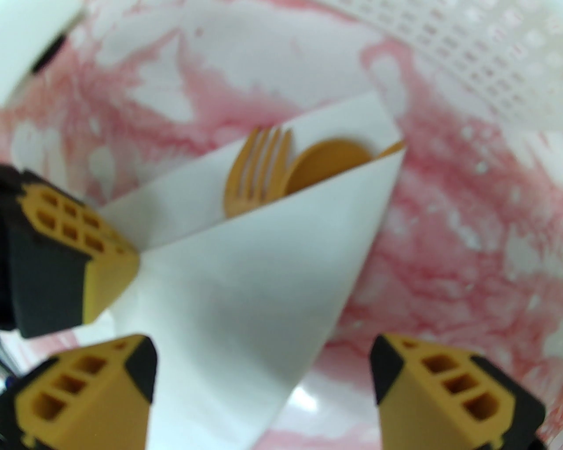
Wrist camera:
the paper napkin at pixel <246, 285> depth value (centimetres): 12
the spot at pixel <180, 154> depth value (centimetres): 14
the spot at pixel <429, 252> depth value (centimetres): 12
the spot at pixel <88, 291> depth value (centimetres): 9
